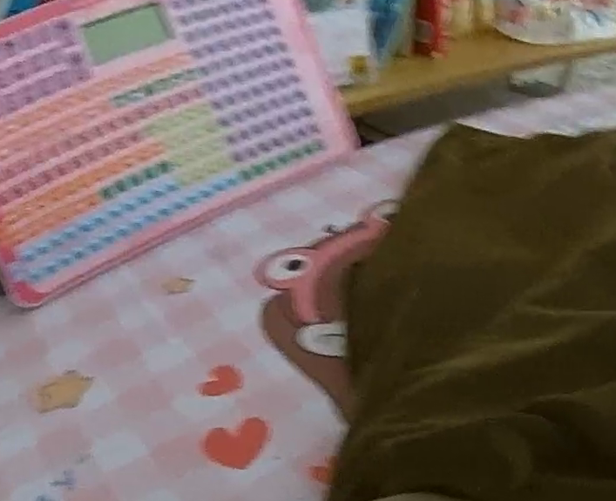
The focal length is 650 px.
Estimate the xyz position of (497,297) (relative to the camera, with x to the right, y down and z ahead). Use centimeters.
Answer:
(9.8, 2.3, 33.0)

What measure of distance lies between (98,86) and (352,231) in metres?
0.227

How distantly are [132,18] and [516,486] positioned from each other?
452mm

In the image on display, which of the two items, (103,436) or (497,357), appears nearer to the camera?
(497,357)

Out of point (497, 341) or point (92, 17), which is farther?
point (92, 17)

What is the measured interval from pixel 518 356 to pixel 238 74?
1.181ft

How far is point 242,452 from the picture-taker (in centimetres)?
29.9

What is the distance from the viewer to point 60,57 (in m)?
0.465

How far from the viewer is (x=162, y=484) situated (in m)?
0.290

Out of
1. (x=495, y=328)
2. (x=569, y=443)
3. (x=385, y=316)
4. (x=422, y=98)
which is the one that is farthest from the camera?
(x=422, y=98)

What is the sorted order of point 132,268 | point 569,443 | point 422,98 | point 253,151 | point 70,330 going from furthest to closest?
point 422,98 > point 253,151 > point 132,268 > point 70,330 > point 569,443

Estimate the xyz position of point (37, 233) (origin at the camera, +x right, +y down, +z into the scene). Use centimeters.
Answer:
(-19.8, -2.1, 45.0)

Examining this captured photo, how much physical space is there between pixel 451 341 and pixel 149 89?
0.324 metres

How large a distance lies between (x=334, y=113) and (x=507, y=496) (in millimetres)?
427

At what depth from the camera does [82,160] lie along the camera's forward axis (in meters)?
0.469

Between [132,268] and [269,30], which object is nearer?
[132,268]

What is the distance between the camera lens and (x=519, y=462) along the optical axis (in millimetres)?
200

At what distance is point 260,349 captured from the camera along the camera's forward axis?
0.364 metres

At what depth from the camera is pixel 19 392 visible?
37.0cm

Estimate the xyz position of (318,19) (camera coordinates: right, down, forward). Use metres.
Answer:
(0.004, -0.221, 0.593)

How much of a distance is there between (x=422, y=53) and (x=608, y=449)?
1.919 feet

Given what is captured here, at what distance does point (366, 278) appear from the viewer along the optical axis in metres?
0.375

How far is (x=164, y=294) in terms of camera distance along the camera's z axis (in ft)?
1.419
